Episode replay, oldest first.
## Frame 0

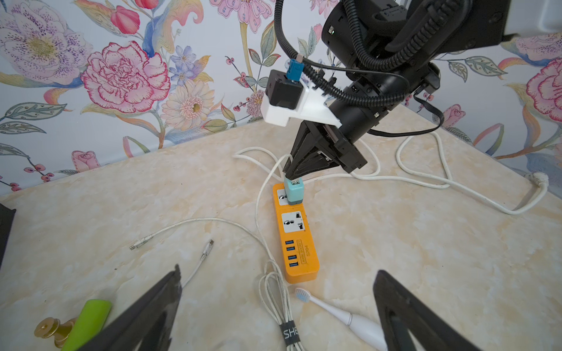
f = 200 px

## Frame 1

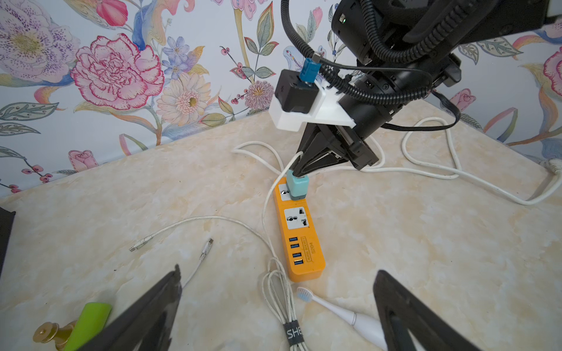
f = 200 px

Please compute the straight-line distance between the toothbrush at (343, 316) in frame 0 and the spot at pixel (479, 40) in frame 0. about 0.306 m
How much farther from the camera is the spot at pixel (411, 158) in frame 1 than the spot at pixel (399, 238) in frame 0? 0.077 m
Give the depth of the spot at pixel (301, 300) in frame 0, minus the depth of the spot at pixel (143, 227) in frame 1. -0.074 m
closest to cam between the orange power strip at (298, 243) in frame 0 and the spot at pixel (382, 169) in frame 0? the orange power strip at (298, 243) in frame 0
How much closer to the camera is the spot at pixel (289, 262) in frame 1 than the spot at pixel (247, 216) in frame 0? 0.100 m
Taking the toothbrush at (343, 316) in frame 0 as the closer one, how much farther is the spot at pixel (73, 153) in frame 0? about 0.184 m
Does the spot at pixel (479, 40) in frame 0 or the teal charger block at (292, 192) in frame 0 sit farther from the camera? the teal charger block at (292, 192) in frame 0
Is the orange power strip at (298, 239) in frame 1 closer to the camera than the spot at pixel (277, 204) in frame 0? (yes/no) yes
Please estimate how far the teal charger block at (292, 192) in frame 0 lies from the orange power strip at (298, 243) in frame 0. about 0.073 m
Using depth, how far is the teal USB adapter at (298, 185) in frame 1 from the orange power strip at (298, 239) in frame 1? about 0.077 m
